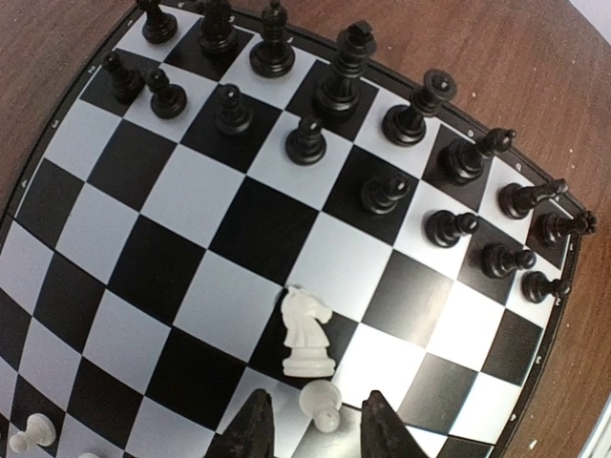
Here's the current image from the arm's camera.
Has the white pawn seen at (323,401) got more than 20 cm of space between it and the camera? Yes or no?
no
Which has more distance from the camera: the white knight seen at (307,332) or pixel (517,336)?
pixel (517,336)
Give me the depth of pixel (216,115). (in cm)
around 11.5 cm
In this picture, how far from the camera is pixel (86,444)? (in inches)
around 3.8 in
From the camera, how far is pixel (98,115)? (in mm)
around 115 mm
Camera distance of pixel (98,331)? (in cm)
around 10.5 cm
